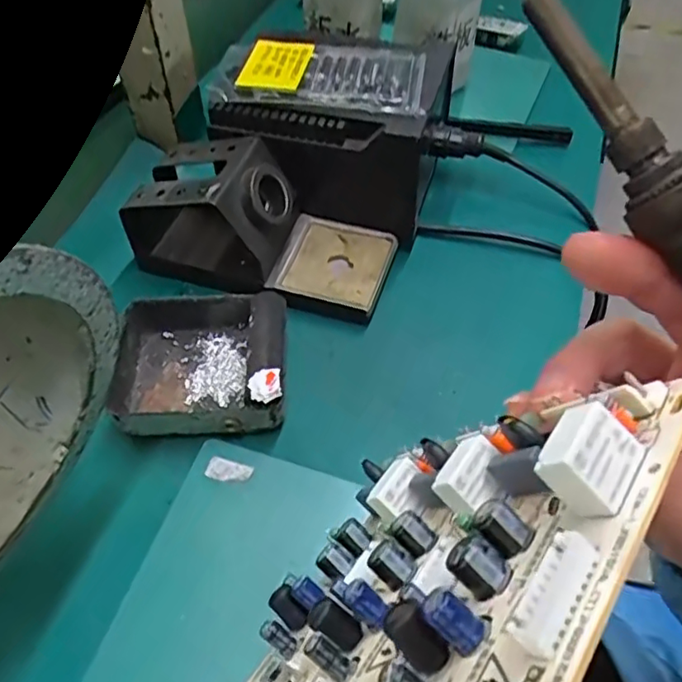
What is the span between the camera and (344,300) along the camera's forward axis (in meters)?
0.363

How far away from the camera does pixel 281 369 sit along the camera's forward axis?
307 mm

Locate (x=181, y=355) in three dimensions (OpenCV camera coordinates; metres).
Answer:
(-0.096, 0.009, 0.356)

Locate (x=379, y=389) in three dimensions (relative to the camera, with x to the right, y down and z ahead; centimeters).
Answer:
(2.2, 2.8, 33.9)

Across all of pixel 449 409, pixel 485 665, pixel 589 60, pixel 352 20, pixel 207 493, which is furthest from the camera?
pixel 352 20

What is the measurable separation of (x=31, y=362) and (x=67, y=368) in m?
0.014

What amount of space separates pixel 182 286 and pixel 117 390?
97 millimetres

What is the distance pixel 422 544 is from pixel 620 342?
86 mm

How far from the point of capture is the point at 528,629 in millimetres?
107

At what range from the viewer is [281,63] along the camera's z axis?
0.376 metres

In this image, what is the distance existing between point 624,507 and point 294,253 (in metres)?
0.299

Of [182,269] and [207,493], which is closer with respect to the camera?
[207,493]

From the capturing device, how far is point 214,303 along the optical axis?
0.349 meters

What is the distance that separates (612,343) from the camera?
0.180 meters

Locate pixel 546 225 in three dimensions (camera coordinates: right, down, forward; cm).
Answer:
(14.9, -8.4, 43.1)

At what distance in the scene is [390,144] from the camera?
0.346 meters

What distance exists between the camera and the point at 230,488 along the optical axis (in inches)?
11.92

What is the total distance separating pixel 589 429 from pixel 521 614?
0.133ft

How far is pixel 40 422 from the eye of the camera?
0.837 feet

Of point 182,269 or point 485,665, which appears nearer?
point 485,665

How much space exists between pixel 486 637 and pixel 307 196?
0.321 m

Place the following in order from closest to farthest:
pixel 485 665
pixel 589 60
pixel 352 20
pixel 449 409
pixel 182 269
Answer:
pixel 485 665 < pixel 589 60 < pixel 449 409 < pixel 182 269 < pixel 352 20

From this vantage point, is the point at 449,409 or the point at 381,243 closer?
the point at 449,409
